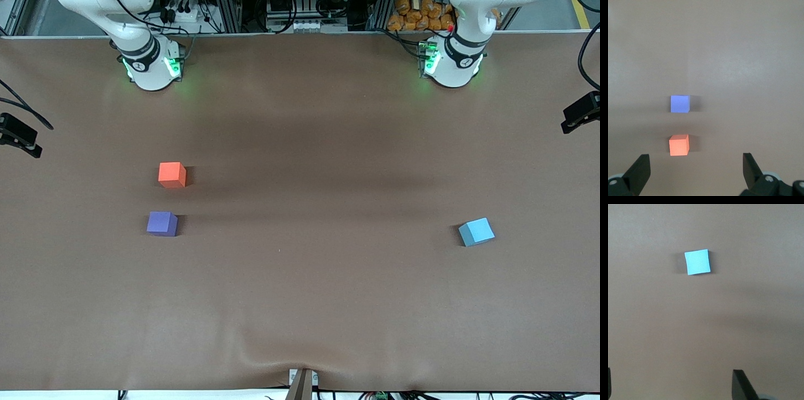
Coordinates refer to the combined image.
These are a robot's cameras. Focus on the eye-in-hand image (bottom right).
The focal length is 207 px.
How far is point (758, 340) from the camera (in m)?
0.643
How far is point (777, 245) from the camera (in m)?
0.580
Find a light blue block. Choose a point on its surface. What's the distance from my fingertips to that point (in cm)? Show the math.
Where the fingertips would meet: pixel (671, 381), depth ≈ 16.4 cm
Light blue block: pixel (697, 262), depth ≈ 54.9 cm
Forward = object depth − fingertip depth = 54.9 − 16.4 = 38.5 cm
Right of the fingertips ≈ 4.3 cm
Down from the fingertips ≈ -17.1 cm
Straight-line distance = √(forward² + right² + down²) = √(38.5² + 4.3² + (-17.1)²) = 42.3 cm
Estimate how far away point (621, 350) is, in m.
0.677
